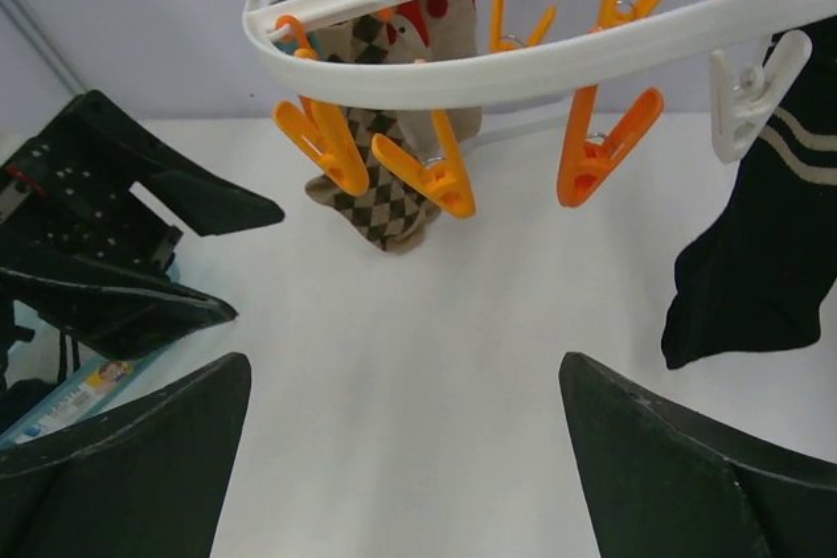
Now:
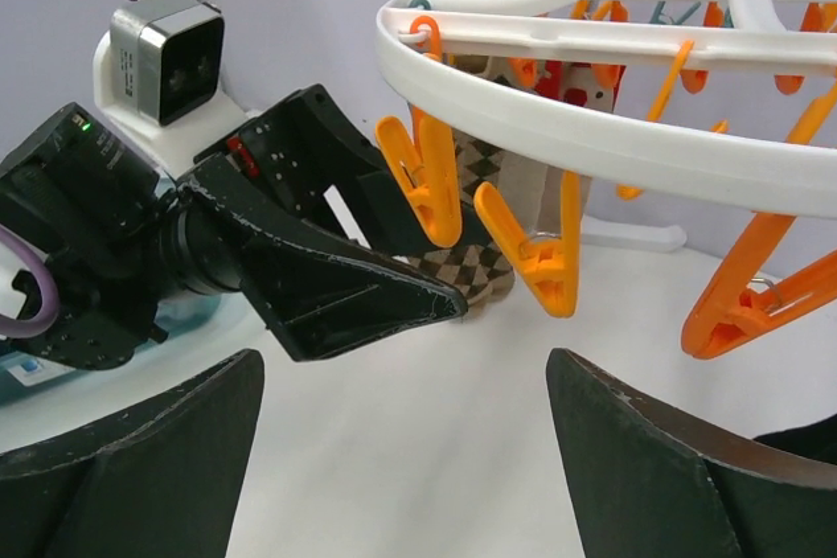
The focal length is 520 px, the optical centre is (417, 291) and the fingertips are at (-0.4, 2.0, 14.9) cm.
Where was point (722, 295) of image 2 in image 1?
[570, 155]
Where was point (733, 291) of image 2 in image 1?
[576, 150]
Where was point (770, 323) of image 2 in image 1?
[611, 164]
